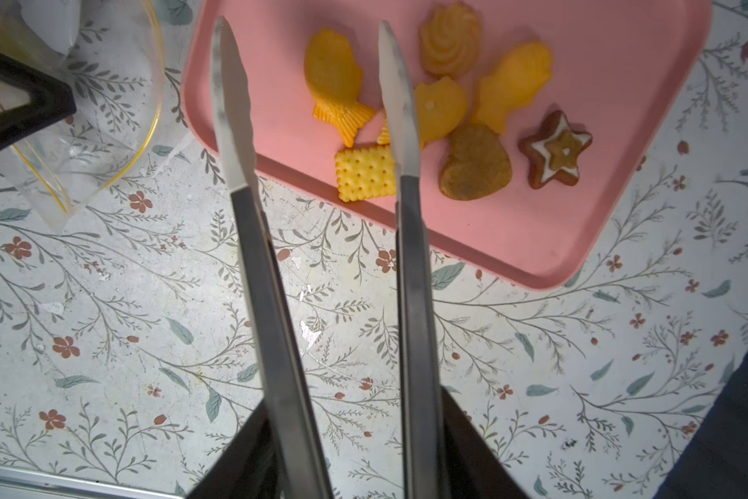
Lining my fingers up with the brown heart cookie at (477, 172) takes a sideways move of 7.8 cm right.
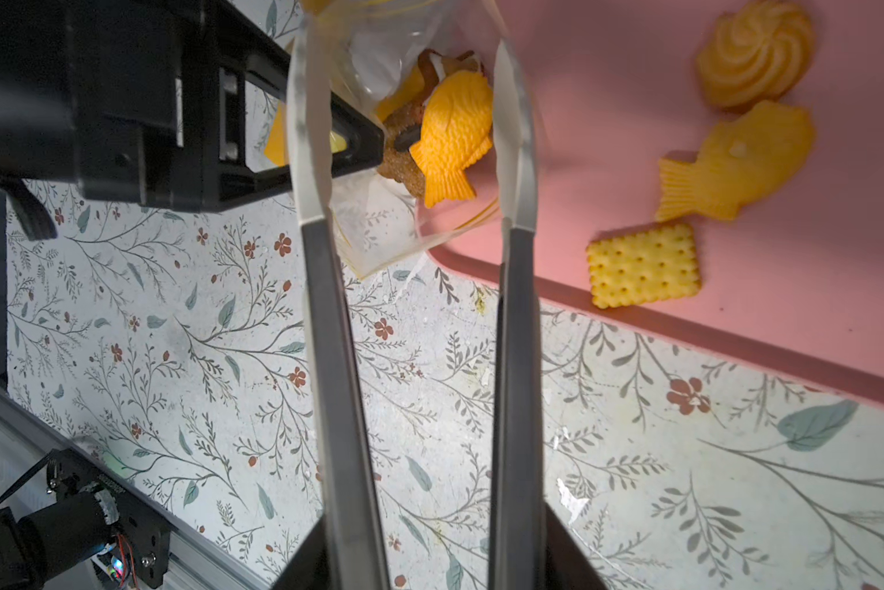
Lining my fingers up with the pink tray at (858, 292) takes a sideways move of 17.2 cm right.
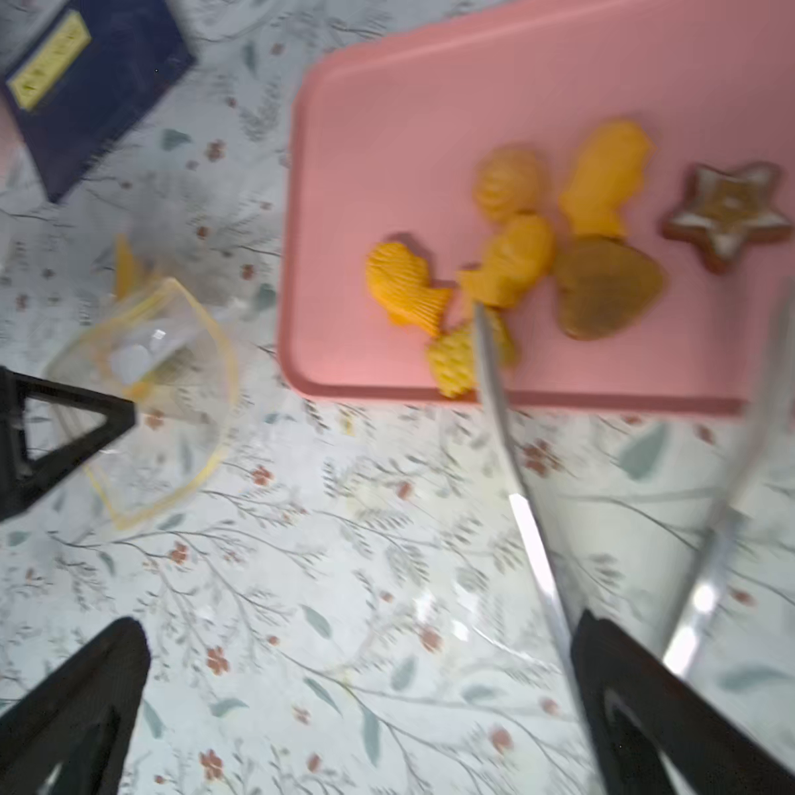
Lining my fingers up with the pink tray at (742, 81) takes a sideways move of 18.4 cm right.
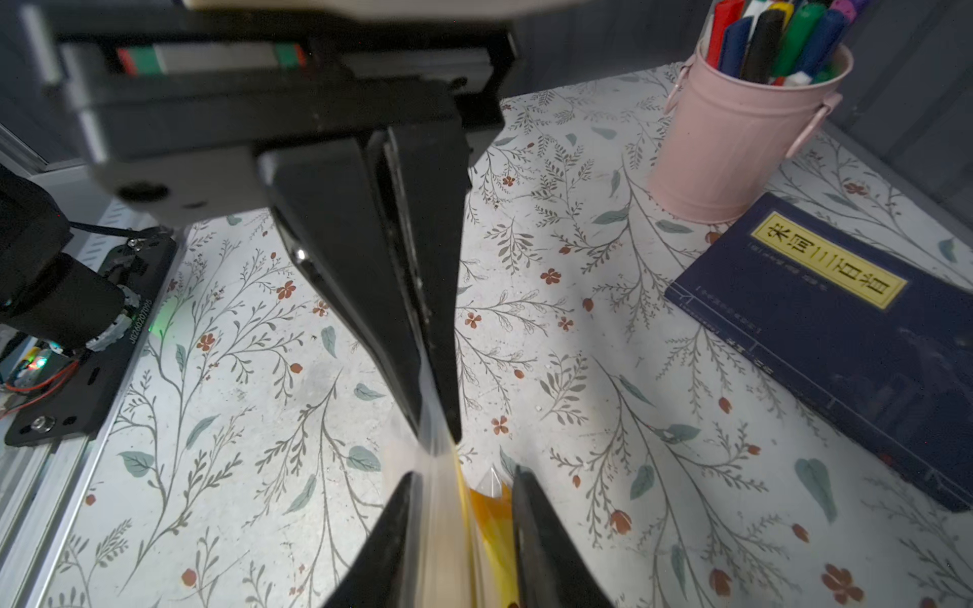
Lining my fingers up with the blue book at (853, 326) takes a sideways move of 25.4 cm right.
